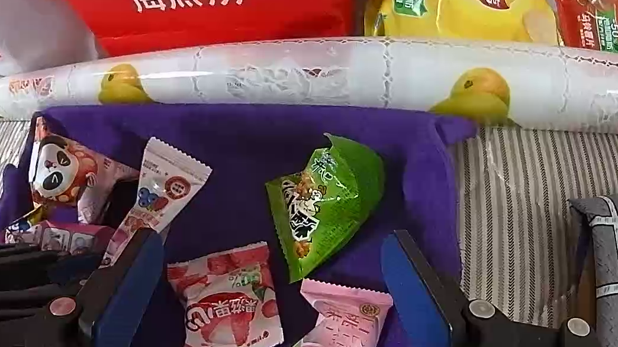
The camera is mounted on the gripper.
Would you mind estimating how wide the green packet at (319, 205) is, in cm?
About 4.6 cm.

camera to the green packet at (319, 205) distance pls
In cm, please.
Around 19.1 cm.

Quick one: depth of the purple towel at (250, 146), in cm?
The purple towel at (250, 146) sits about 25.3 cm away.

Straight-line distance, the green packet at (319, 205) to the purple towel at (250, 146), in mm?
The distance is about 79 mm.

